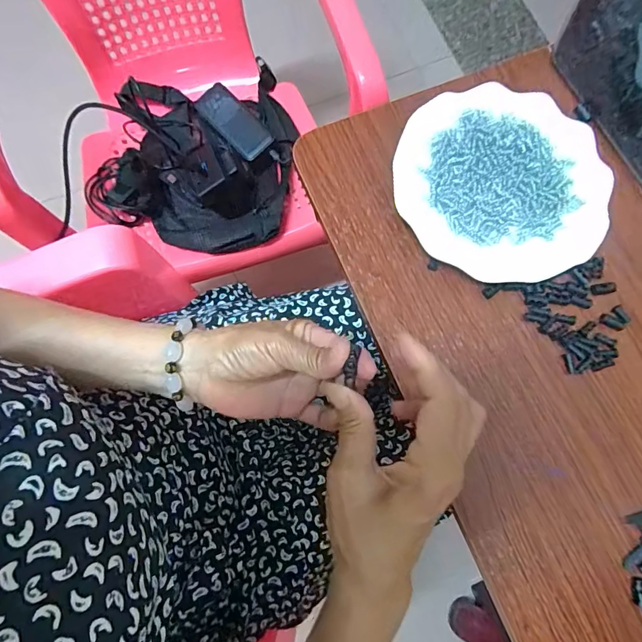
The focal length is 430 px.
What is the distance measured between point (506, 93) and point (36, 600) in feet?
1.599

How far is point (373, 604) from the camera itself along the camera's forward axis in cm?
24.4

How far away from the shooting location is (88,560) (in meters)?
0.209

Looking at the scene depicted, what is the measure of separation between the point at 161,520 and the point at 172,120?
574 millimetres

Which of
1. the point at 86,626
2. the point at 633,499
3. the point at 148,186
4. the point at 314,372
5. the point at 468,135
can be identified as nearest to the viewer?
the point at 86,626

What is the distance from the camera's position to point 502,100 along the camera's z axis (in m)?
0.393

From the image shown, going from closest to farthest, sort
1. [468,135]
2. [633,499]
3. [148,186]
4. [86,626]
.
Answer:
[86,626] → [633,499] → [468,135] → [148,186]

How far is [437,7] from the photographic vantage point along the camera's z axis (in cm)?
107.0

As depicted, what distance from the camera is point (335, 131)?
0.407 metres

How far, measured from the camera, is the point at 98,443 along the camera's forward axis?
244 millimetres

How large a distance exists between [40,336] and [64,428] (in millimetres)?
117

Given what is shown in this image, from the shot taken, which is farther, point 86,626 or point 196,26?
point 196,26

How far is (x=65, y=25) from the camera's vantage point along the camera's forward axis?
0.554m

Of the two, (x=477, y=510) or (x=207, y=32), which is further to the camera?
(x=207, y=32)

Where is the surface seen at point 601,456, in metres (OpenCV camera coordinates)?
(0.226, 0.109, 0.347)

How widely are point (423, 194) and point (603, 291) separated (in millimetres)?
178

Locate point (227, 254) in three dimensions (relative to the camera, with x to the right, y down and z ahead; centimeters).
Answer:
(-13.4, -9.5, 61.5)

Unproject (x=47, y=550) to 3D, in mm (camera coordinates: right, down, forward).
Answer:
(-128, 108, 202)

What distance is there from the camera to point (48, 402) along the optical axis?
22.9 centimetres

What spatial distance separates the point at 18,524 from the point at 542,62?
54.9 centimetres

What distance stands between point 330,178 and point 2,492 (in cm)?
33.4

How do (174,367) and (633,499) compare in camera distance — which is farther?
(633,499)

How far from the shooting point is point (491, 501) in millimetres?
343
